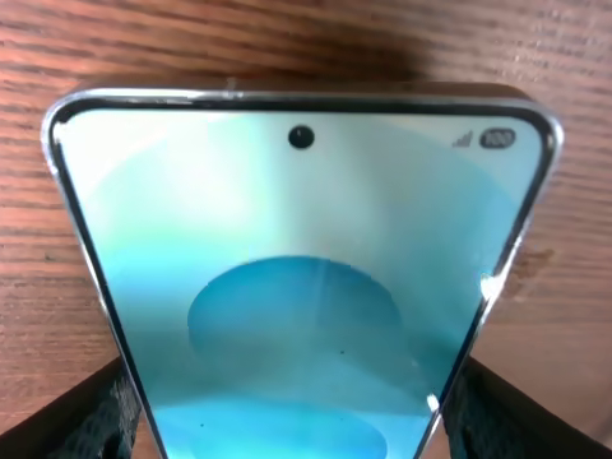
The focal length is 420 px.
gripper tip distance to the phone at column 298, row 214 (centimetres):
5.1
